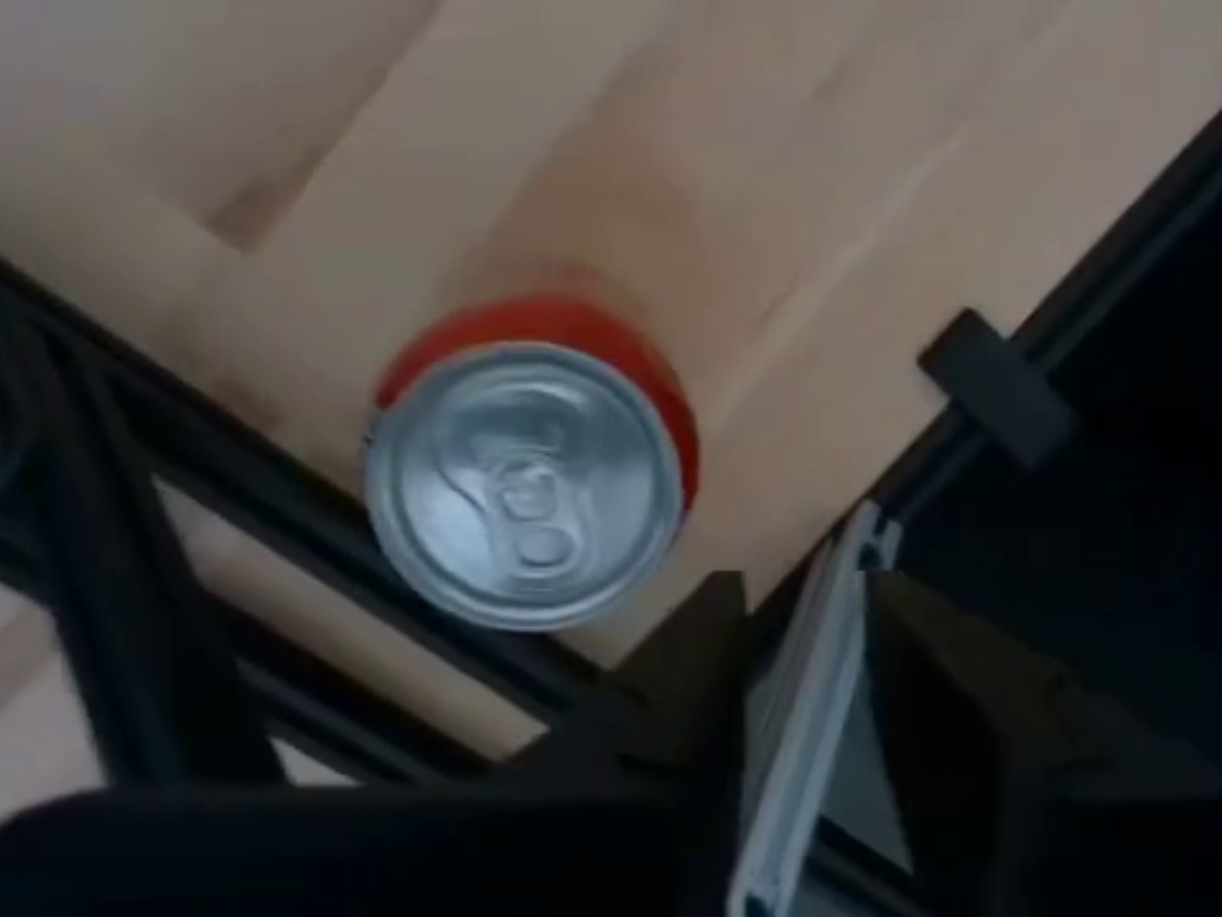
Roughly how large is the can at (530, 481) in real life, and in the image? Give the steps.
Actual span ≈ 6.3 cm
Edge pixels: (530, 296), (530, 630)
Apparent span = 630 - 296 = 334 px
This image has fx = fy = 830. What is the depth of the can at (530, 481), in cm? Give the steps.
Depth = focal length · actual span / apparent span = 830 · 6.3 / 334 = 15.7 cm
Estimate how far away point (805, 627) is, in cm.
27.0
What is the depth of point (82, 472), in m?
0.18
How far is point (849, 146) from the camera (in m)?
0.26
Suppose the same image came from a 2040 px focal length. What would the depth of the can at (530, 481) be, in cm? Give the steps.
Depth = focal length · actual span / apparent span = 2040 · 6.3 / 334 = 38.5 cm
